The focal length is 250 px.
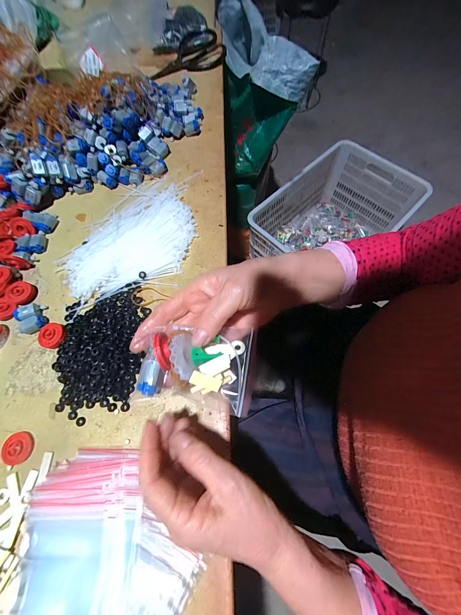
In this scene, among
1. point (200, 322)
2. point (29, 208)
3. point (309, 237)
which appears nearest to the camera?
point (200, 322)

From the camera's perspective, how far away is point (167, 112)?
465 millimetres

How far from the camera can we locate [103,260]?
1.165 ft

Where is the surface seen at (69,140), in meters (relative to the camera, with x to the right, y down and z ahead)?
(-0.256, -0.266, 0.401)

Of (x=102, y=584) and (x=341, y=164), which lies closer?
(x=102, y=584)

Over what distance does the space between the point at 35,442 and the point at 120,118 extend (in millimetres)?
480

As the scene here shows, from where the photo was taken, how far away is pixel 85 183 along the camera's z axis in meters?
0.417

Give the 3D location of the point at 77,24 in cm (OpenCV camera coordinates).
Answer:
(-41.2, -76.1, 67.8)

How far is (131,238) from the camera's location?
371mm

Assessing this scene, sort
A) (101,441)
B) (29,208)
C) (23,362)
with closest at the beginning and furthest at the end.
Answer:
(101,441) < (23,362) < (29,208)

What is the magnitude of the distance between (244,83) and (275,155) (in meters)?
0.829

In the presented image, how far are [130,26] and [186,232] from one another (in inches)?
24.19

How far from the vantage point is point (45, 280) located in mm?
365

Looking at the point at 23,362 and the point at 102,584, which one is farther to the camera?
the point at 23,362

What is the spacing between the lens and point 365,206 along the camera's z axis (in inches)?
45.57

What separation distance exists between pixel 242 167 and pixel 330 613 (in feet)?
2.849

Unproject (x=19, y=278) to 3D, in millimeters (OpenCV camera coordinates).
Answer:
(-308, -43, 368)

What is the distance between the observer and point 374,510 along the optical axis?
21.6 centimetres

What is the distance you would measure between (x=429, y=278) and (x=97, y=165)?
1.595ft

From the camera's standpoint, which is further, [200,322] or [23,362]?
[23,362]

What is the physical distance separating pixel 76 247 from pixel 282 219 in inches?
35.52

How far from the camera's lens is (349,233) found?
1100mm

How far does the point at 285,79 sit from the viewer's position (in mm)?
576
